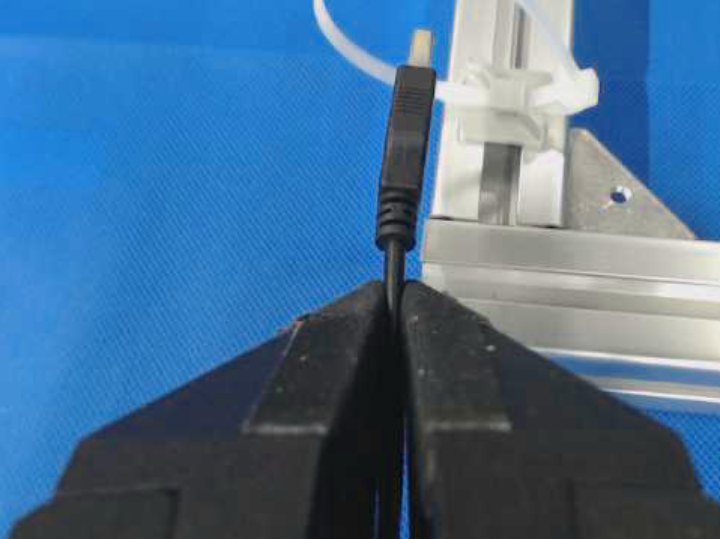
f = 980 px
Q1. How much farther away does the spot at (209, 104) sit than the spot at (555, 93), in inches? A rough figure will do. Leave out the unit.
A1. 2

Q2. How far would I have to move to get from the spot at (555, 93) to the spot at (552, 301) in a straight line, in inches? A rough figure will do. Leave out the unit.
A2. 2

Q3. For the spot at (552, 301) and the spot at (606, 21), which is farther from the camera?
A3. spot at (606, 21)

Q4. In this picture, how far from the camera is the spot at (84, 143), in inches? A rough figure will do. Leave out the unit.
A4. 11

